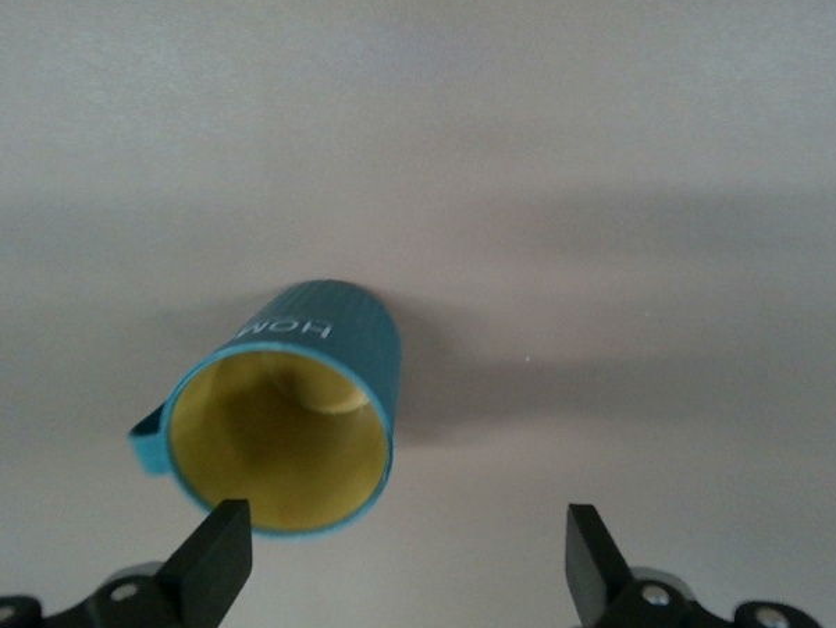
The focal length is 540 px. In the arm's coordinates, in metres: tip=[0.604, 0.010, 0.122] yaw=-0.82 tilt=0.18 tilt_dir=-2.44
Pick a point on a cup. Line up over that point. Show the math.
Cup: at (290, 419)
Going straight down, the gripper lands at: (427, 363)
Error right in the picture ≈ -0.071 m
Error up in the picture ≈ -0.024 m
Picture right, in the arm's axes = (cos(yaw), sin(yaw)) = (cos(-0.82), sin(-0.82)) = (0.682, -0.731)
Picture up, in the arm's axes = (-sin(yaw), cos(yaw)) = (0.731, 0.682)
Move = error right × picture right + error up × picture up = -0.071 × (0.682, -0.731) + (-0.024) × (0.731, 0.682) = (-0.066, 0.036) m
New position = tip + move = (0.604, 0.010) + (-0.066, 0.036) = (0.538, 0.046) m
Distance to move = √((-0.066)² + 0.036²) = 0.075 m
Lined up already (within 0.02 m)? 0.075 ≥ 0.02, so no
